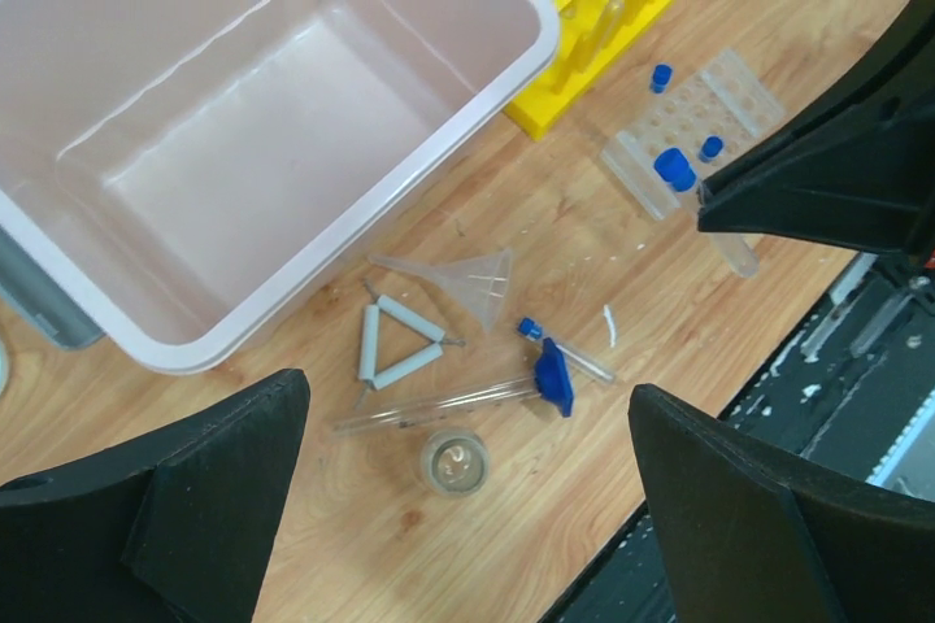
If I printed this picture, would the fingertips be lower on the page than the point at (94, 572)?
No.
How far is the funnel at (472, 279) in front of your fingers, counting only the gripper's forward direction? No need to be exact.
Ignoring sideways offset, the funnel at (472, 279) is ahead of the fingertips along the tool axis by 22 centimeters.
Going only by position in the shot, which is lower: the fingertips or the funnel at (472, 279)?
In the shot, the fingertips appear lower than the funnel at (472, 279).
